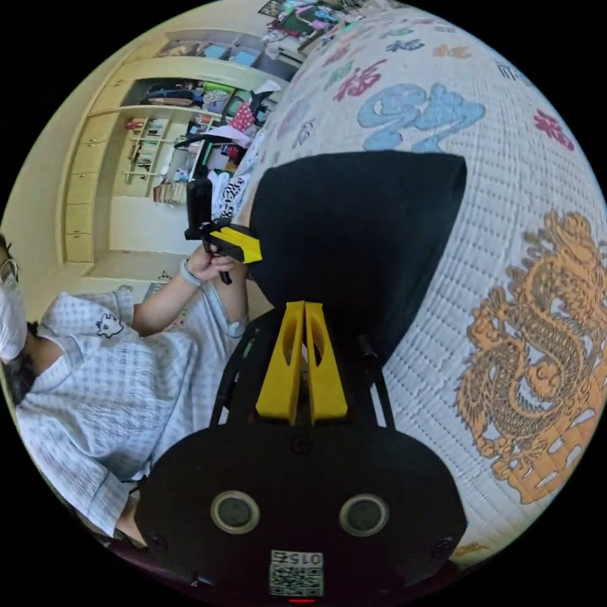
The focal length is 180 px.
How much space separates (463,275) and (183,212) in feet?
9.023

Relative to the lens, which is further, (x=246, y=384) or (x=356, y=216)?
(x=356, y=216)

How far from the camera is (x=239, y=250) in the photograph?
8.32 inches

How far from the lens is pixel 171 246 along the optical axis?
6.711 feet

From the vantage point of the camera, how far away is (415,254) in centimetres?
9.7

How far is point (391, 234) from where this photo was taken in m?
0.109

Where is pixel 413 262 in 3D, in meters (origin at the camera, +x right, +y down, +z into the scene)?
(0.069, -0.029, 0.099)

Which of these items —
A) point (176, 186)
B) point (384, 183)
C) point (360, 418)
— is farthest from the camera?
point (176, 186)

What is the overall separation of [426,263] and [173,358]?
0.352m

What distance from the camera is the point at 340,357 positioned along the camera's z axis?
0.080 m

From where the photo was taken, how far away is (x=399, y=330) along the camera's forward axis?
11.0cm

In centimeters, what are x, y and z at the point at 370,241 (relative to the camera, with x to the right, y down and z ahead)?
(4.9, -5.0, 12.2)

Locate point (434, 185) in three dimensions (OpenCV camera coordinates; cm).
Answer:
(8.4, -8.0, 8.0)

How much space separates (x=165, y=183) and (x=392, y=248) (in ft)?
7.833

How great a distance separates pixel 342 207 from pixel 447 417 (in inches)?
6.86

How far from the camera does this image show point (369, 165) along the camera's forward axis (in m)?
0.116

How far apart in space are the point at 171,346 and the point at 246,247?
22.3 centimetres

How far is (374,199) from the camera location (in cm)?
11.6

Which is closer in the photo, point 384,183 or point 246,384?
point 246,384

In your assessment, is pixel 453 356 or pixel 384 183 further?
pixel 384 183

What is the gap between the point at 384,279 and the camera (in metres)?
0.115

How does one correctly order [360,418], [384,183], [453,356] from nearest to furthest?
1. [360,418]
2. [453,356]
3. [384,183]

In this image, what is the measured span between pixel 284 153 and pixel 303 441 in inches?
17.00
